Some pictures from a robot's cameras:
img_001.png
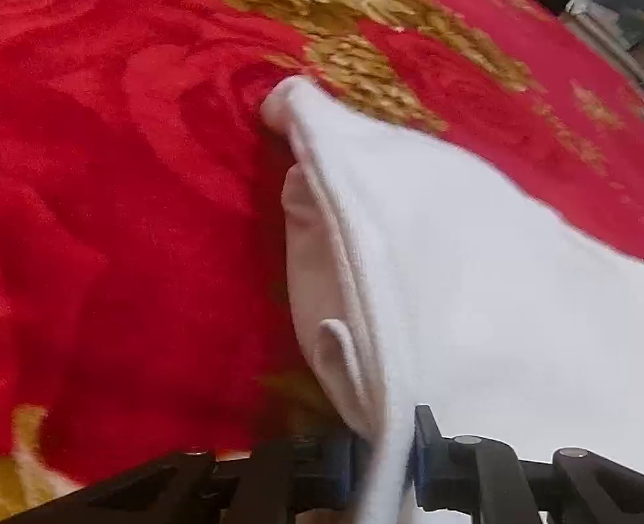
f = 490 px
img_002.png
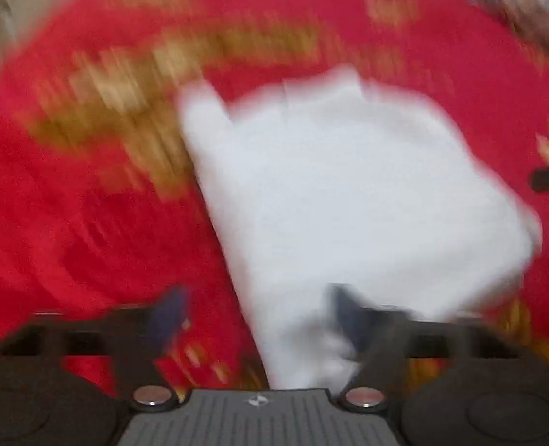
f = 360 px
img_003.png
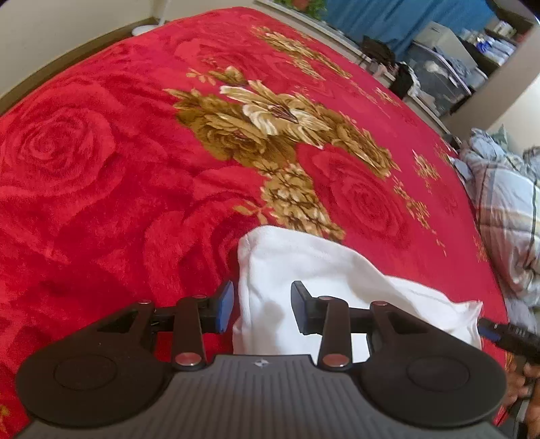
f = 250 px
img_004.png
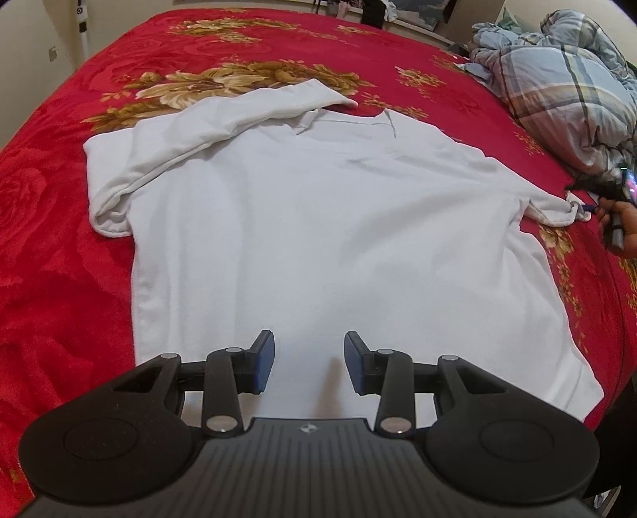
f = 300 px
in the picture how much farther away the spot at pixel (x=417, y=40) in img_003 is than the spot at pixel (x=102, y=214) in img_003 1392 mm.
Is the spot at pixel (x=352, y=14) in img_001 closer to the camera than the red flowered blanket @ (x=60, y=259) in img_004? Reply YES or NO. NO.
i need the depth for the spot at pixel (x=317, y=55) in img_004 595 mm.
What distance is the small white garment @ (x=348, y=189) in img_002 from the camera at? 256 mm.
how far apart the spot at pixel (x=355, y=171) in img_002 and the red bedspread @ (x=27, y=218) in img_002 299 mm.
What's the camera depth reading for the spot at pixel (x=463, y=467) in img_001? 93 mm.
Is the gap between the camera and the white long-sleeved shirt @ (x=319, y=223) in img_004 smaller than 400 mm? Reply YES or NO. YES.
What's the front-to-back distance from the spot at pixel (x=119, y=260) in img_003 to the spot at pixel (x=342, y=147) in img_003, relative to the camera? 283 mm.
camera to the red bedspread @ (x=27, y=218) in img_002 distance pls 286 mm.
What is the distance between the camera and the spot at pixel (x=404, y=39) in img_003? 1673 mm.
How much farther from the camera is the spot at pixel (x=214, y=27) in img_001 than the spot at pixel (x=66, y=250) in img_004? 99 mm.
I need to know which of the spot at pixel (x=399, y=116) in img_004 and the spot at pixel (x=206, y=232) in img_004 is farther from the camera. The spot at pixel (x=399, y=116) in img_004.
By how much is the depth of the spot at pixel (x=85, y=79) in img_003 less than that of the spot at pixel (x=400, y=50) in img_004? 678 mm.
